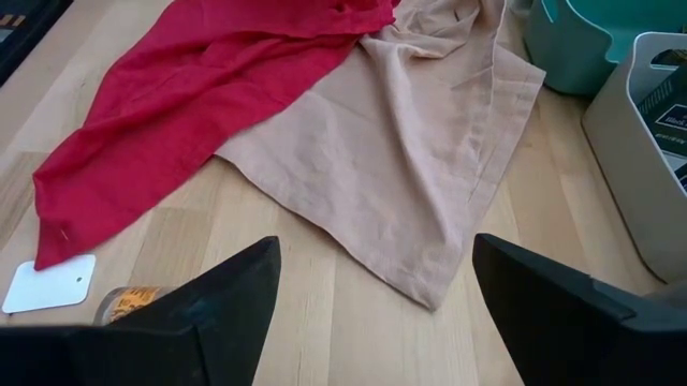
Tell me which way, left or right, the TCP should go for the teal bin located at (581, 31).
Right
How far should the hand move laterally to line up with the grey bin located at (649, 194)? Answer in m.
Right 0.212 m
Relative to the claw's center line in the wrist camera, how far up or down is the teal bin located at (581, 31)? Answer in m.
Up 0.081 m
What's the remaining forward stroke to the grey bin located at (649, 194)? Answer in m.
0.142 m
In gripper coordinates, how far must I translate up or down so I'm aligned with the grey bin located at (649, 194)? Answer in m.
Down 0.035 m
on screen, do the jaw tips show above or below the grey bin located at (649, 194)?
Below
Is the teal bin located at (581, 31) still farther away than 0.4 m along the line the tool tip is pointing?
No
